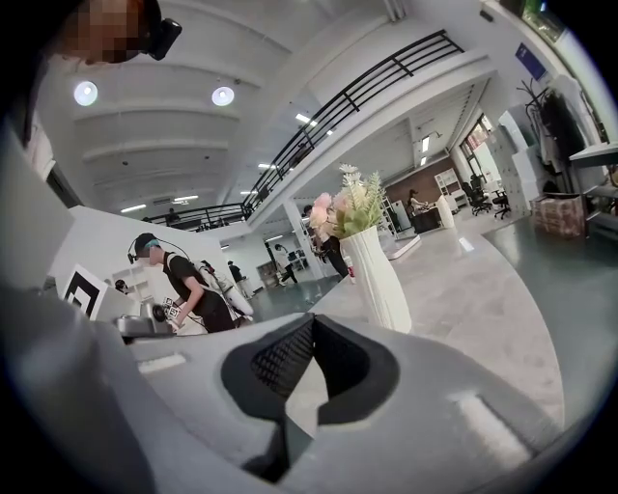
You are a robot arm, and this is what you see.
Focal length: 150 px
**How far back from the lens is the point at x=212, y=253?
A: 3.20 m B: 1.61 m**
A: 3.20 m

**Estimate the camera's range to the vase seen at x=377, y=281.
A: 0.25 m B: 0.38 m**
A: 0.25 m

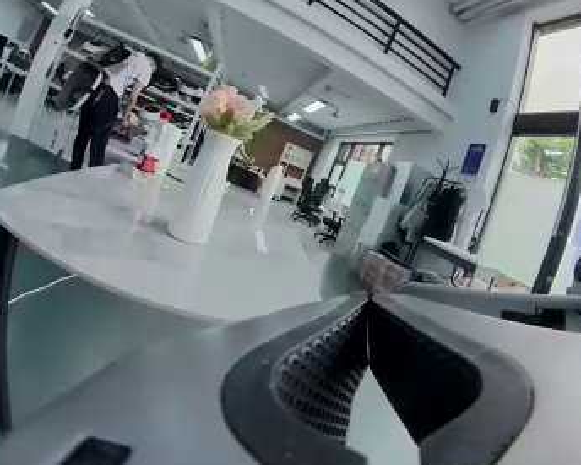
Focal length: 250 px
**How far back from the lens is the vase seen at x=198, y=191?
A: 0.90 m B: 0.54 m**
B: 0.54 m

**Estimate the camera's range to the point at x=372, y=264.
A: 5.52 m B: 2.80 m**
B: 2.80 m

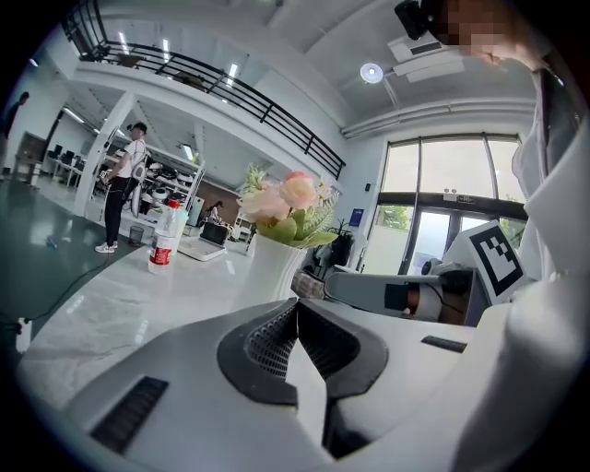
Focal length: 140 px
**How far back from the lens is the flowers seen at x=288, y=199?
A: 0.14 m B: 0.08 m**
A: 0.14 m

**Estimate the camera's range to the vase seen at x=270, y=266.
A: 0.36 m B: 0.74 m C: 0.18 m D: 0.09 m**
C: 0.18 m

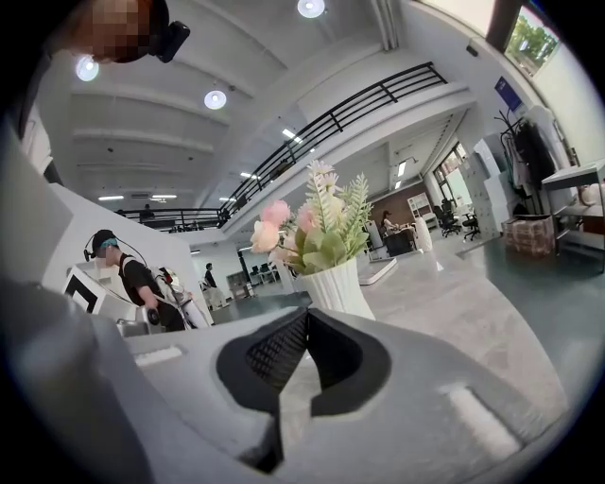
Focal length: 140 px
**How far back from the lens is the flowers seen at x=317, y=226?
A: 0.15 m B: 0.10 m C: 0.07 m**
A: 0.15 m

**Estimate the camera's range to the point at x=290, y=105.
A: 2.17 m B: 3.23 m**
B: 3.23 m

